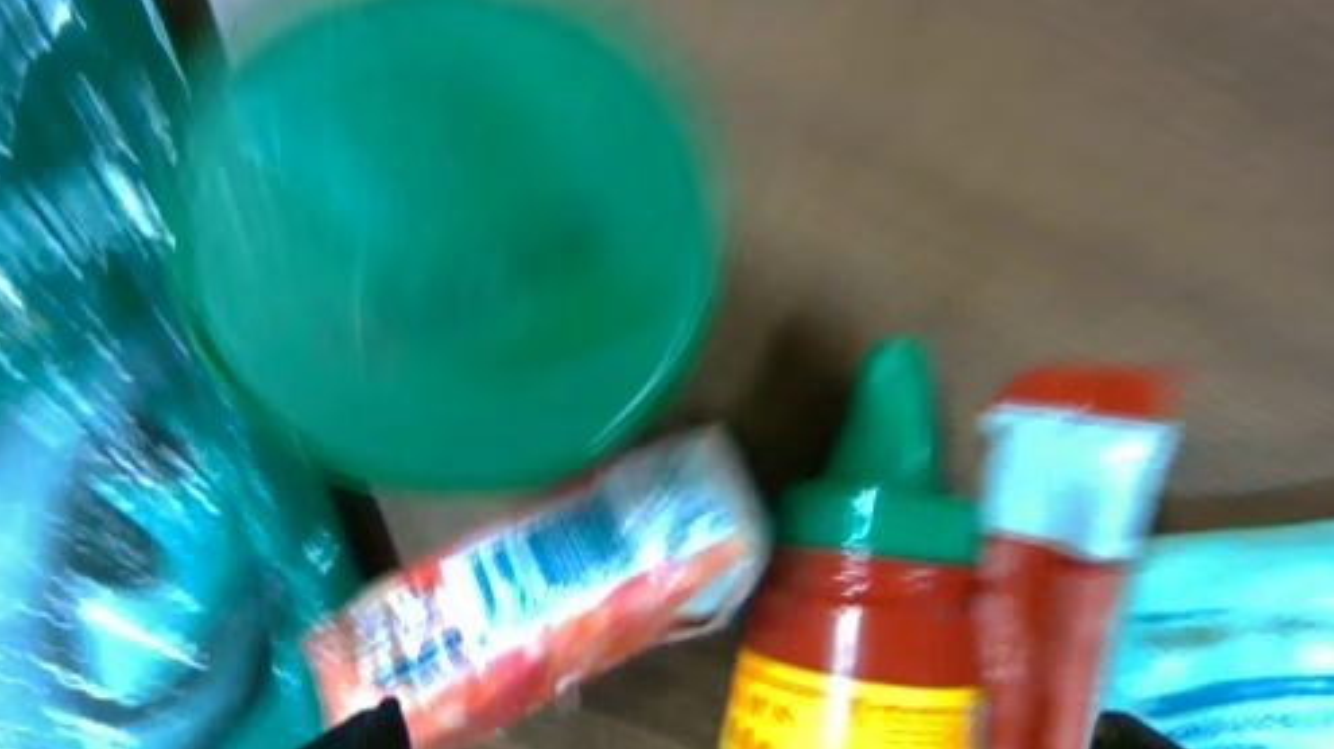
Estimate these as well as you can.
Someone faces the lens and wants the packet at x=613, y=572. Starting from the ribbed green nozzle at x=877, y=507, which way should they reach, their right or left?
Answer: Right
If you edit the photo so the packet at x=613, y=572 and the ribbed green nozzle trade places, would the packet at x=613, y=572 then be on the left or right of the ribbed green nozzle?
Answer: Right
